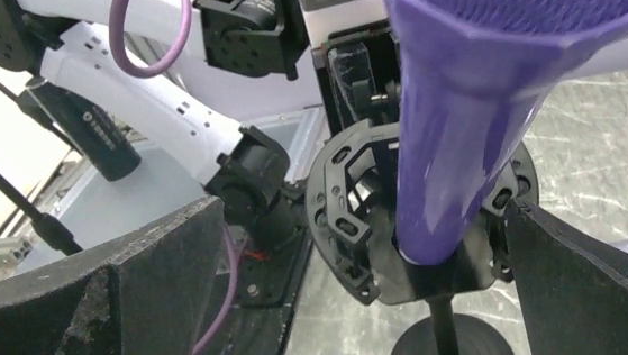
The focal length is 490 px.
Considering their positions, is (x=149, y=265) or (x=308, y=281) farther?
(x=308, y=281)

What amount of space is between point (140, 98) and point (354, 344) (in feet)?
1.063

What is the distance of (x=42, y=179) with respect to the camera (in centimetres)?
283.0

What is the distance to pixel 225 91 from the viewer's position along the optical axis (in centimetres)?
87.7

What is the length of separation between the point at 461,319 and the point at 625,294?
39.2 centimetres

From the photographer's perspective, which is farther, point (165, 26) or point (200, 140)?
point (200, 140)

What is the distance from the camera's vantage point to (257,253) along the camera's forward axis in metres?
0.611

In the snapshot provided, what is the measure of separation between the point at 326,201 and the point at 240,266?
416 millimetres

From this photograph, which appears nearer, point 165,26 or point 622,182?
point 165,26

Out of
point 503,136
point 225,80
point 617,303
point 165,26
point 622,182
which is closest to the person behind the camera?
point 617,303

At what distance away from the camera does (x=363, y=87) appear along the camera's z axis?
10.48 inches

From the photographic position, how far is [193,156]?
53.0 centimetres

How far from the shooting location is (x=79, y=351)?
0.086m

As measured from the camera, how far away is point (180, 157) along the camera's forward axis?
0.540m

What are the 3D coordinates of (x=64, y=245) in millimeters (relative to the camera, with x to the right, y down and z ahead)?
(-279, 75, 599)

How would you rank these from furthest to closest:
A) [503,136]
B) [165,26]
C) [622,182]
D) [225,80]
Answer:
[225,80] > [622,182] > [165,26] > [503,136]

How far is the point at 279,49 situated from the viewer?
37.5 centimetres

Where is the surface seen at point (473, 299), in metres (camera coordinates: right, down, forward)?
(0.156, 0.119, 0.467)

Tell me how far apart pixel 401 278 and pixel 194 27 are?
0.271 metres

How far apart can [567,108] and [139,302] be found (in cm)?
63.8

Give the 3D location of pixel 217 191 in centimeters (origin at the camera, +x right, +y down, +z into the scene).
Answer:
(-10.1, 1.4, 54.5)

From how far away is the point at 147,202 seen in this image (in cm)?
82.5

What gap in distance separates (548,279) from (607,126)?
0.556 m
